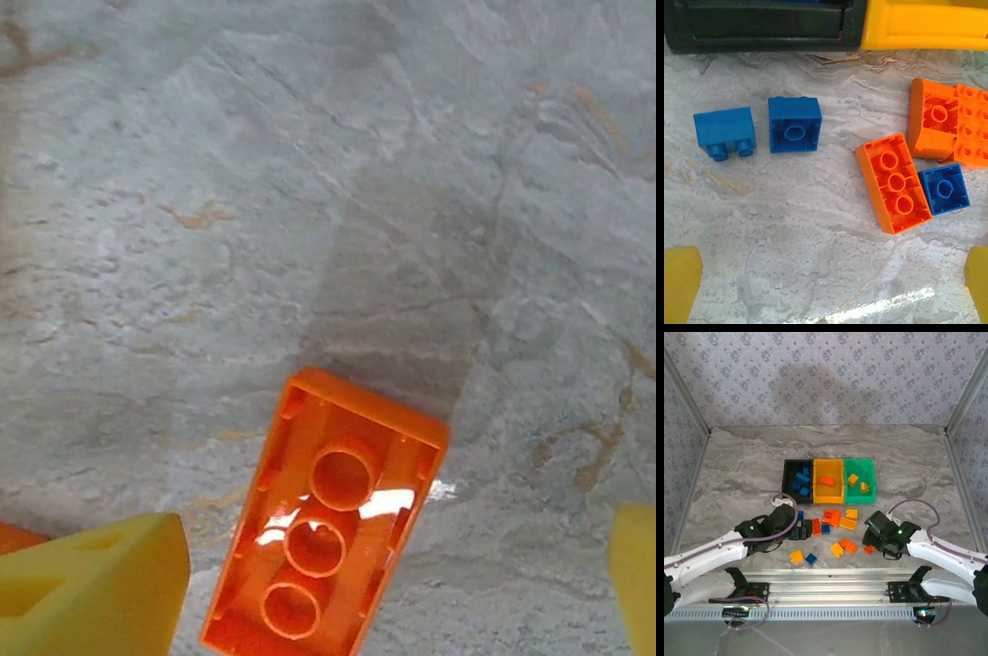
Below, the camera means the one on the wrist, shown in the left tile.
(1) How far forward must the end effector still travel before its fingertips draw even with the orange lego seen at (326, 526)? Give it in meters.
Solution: About 0.014 m
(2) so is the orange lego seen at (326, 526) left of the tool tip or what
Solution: Yes
